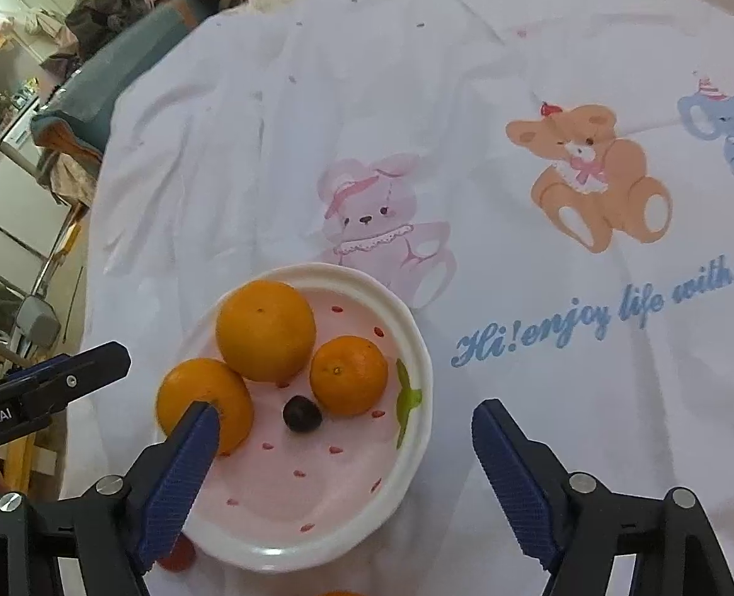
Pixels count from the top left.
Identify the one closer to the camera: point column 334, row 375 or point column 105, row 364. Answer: Point column 105, row 364
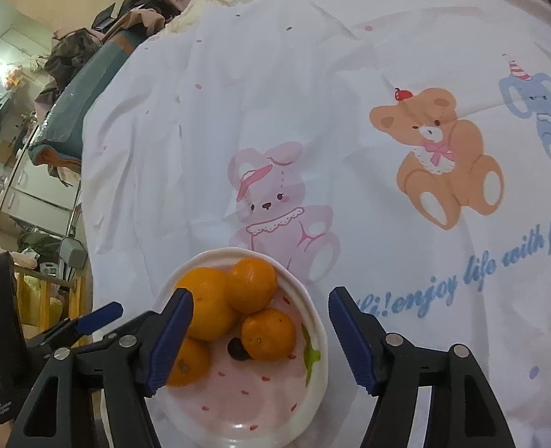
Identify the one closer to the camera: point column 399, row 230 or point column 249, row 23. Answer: Point column 399, row 230
